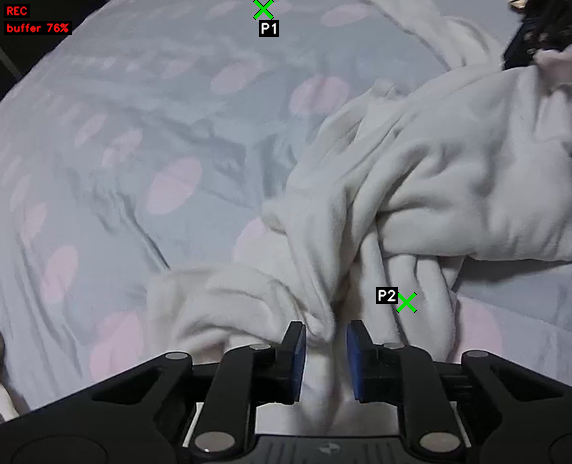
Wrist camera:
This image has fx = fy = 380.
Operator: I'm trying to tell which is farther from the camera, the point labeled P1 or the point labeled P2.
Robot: the point labeled P1
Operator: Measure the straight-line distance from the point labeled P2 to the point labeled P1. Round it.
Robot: 58cm
